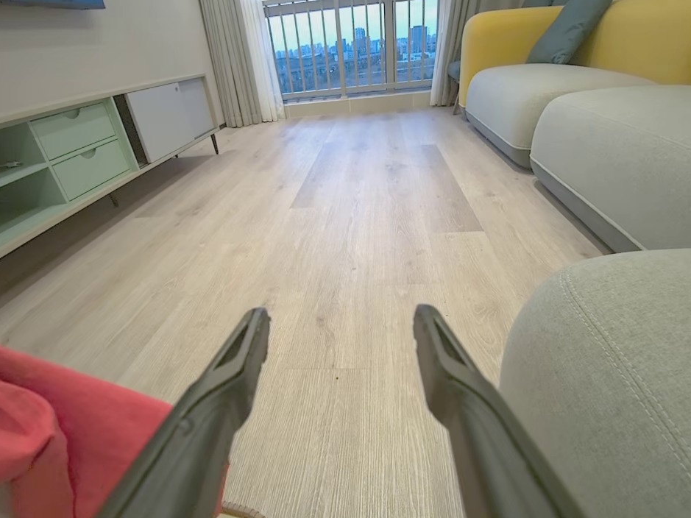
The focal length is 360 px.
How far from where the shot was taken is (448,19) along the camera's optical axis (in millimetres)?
3201

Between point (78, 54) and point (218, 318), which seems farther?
point (78, 54)

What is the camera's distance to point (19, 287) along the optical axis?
1230 mm

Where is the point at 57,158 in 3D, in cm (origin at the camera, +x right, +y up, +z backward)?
(-104.8, 36.6, -129.9)

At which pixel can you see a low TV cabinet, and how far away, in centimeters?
[15,177], 114.7 centimeters

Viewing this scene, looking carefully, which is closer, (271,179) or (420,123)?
(271,179)

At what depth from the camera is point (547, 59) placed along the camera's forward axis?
2163mm

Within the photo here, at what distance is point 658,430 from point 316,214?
1.35 metres

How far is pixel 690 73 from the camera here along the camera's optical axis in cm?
137.9

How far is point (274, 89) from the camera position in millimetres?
3584

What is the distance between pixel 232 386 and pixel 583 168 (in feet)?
4.26

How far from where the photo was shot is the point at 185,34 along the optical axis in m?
2.91

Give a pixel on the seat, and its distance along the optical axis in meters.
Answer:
(670, 377), 0.269 meters

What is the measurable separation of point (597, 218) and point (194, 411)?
1.22 m

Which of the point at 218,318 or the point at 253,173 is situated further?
the point at 253,173

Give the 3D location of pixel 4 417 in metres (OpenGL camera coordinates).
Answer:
(-0.189, -0.088, -0.193)

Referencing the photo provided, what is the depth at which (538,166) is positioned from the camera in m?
1.46

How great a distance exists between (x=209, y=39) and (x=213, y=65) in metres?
0.21

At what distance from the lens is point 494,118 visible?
191.4cm
